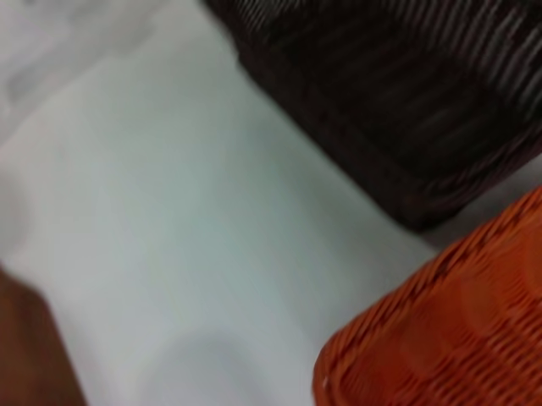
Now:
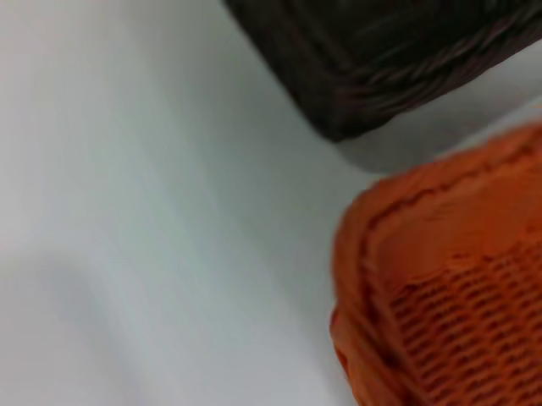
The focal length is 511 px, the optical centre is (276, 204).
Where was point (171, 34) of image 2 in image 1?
[281, 173]
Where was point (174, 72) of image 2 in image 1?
[285, 199]
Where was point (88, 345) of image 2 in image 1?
out of view
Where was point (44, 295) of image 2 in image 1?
[208, 372]
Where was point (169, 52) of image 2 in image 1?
[280, 185]
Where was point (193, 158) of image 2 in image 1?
[305, 260]
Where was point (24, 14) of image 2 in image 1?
[180, 174]
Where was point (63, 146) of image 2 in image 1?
[212, 261]
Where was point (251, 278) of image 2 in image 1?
hidden
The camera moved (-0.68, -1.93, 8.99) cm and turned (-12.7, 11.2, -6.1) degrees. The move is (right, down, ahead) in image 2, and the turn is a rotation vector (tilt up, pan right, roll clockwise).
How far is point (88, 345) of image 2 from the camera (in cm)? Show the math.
Same point in image 1: out of view, so can't triangulate
Depth by eye ≈ 25.5 cm
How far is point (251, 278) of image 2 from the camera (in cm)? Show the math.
Same point in image 1: hidden, so can't triangulate
Depth by eye ≈ 27.3 cm
